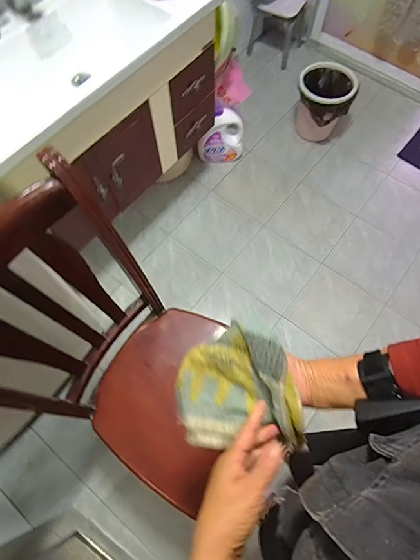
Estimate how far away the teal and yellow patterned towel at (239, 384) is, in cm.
45.4
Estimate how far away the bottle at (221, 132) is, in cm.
157.5
